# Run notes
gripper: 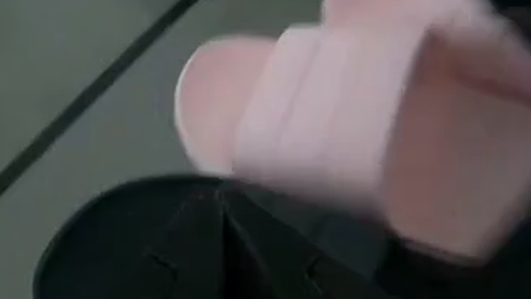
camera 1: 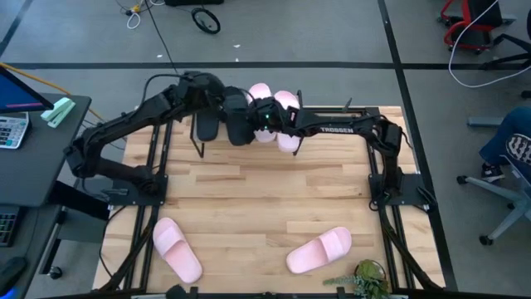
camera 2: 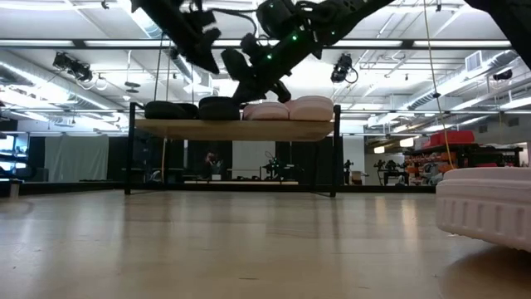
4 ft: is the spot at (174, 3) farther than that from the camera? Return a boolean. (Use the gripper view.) true
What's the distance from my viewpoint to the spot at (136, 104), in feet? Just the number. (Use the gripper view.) 5.4
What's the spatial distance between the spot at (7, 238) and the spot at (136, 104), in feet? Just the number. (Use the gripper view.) 1.8
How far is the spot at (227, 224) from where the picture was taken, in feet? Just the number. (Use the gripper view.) 0.3
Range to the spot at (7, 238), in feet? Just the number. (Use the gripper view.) 4.6
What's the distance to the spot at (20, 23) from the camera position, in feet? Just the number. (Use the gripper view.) 6.4
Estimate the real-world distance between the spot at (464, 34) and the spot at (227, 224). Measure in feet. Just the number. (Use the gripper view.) 0.5
